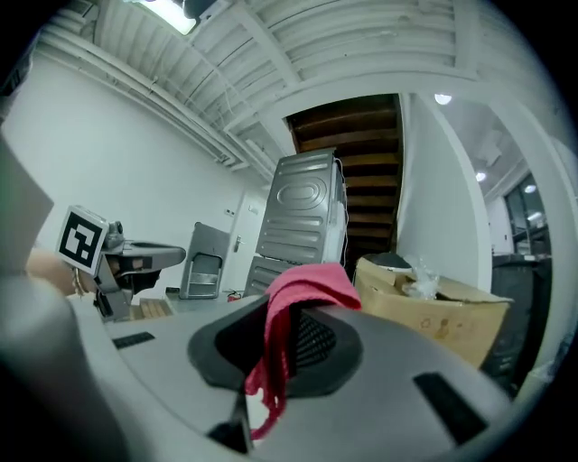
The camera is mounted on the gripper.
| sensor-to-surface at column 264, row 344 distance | 0.3 feet |
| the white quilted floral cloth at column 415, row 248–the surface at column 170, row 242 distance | not in this picture |
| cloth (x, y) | column 291, row 302 |
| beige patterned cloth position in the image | not in view |
